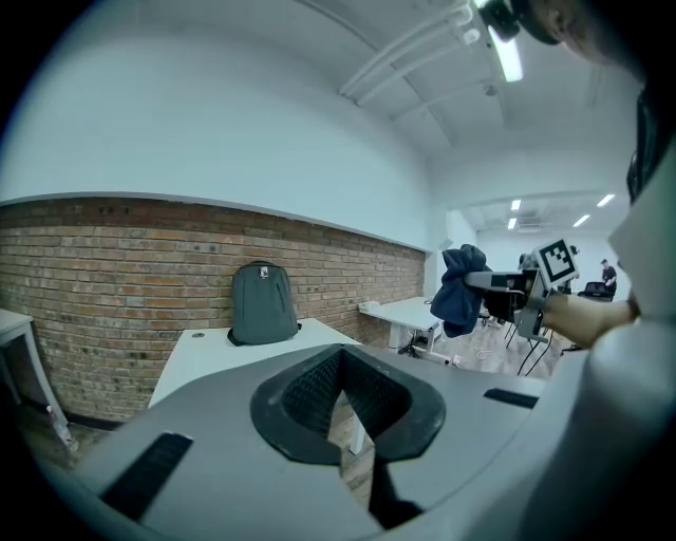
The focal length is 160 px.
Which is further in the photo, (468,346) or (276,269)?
(468,346)

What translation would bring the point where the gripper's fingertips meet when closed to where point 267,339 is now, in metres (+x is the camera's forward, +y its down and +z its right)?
(0.531, 0.267, -0.334)

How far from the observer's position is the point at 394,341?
1189 millimetres

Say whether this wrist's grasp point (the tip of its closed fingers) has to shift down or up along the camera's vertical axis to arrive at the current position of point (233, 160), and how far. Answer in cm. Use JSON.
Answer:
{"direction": "up", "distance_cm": 60.4}

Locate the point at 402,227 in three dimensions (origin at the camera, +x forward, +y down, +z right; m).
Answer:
(1.567, -0.423, 0.647)

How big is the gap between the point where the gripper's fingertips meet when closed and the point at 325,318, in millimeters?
1122

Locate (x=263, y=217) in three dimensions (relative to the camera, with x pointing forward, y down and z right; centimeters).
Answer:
(88.7, -31.1, -46.9)

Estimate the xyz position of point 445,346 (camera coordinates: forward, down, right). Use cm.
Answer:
(197.5, 115.6, 154.9)

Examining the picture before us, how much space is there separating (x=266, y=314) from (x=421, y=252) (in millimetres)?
2201

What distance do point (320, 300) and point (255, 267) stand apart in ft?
1.715

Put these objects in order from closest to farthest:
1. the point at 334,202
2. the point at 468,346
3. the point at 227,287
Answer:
the point at 227,287 < the point at 334,202 < the point at 468,346

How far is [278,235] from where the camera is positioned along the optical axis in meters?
0.952

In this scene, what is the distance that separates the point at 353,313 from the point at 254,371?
4.374ft

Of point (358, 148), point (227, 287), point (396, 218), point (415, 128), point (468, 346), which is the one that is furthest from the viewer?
point (468, 346)

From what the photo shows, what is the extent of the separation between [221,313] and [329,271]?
0.763m

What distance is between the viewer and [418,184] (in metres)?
1.844

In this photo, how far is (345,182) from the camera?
1.080m

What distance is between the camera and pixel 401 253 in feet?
6.003

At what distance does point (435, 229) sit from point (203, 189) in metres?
2.546

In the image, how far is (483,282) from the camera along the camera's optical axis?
22.0 cm

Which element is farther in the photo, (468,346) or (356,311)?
(468,346)

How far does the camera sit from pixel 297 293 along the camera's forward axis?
1037 mm

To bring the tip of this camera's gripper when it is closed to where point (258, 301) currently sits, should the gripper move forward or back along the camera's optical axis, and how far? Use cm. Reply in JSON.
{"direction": "forward", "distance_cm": 56.6}

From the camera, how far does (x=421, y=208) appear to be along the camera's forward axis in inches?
73.32

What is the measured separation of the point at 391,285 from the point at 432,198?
1.600m

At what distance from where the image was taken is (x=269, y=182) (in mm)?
760

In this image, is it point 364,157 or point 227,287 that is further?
point 364,157
